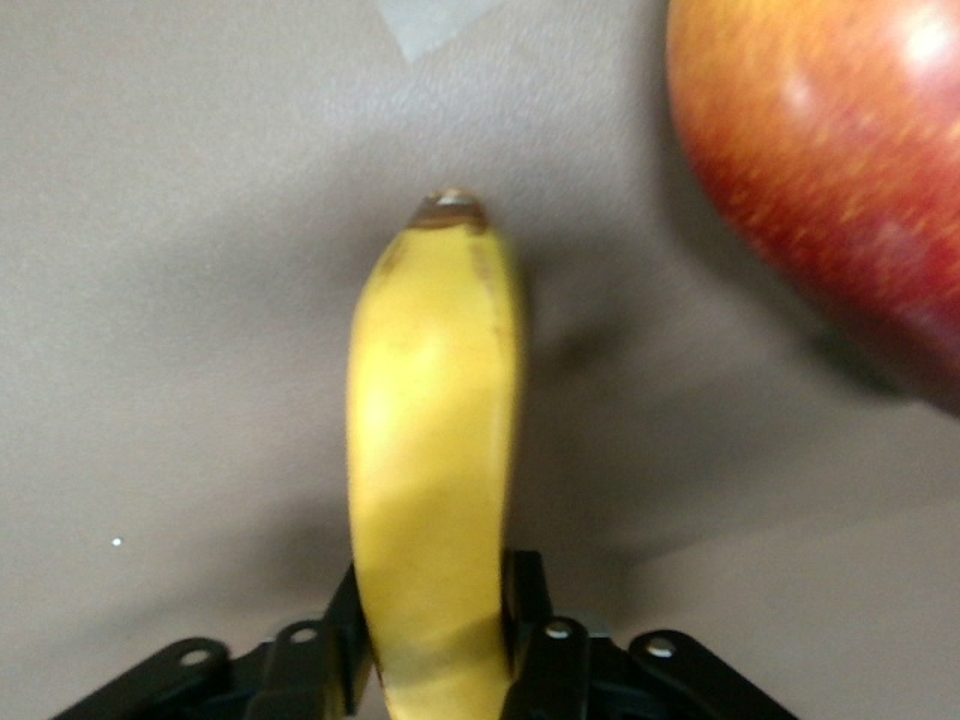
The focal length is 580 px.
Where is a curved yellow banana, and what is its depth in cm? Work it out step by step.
Position in the image: (438, 336)
Endpoints: (348, 451), (510, 459)
Apparent span = √((510 - 348)² + (459 - 451)²) = 162 px
Actual span ≈ 3.2 cm
Distance = focal length · actual span / apparent span = 580 · 3.2 / 162 = 11.5 cm
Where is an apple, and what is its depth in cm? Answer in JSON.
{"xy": [815, 108], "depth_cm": 8.5}
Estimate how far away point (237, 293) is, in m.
0.135
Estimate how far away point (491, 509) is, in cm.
11.7
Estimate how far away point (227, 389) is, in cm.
14.3
